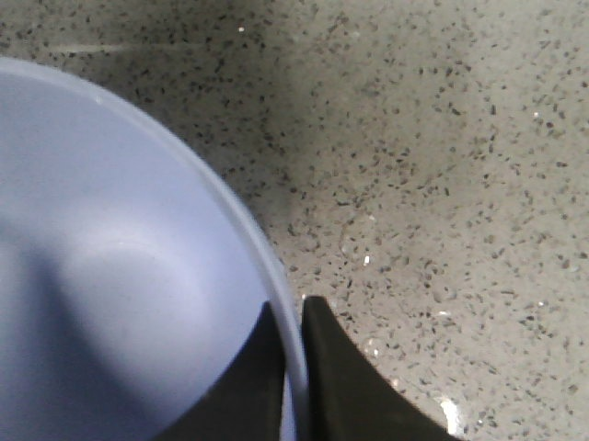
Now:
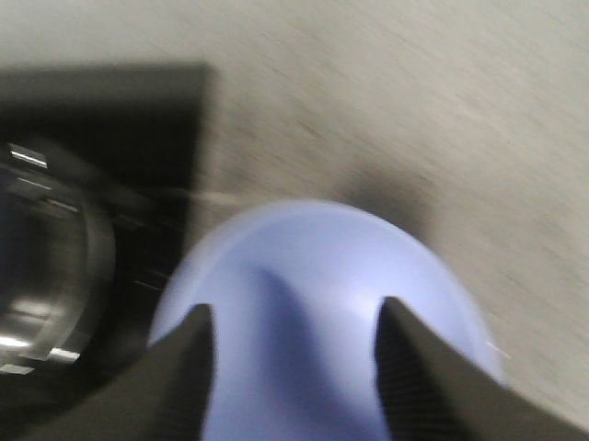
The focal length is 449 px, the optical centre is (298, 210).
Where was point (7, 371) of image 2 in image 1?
out of view
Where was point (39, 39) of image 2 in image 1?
out of view
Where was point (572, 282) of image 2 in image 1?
[477, 147]
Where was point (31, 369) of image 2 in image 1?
out of view
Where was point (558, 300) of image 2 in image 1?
[455, 177]
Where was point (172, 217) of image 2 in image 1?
out of view
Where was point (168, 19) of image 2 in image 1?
out of view
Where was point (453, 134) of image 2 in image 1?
out of view
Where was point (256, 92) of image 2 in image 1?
out of view
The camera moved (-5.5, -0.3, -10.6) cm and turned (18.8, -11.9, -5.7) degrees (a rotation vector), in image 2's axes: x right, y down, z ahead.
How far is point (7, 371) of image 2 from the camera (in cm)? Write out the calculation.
Same point in image 1: out of view, so can't triangulate
Estimated depth ≈ 30.0 cm
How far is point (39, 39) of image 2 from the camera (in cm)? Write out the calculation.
Same point in image 1: out of view, so can't triangulate
Estimated depth ≈ 40.9 cm
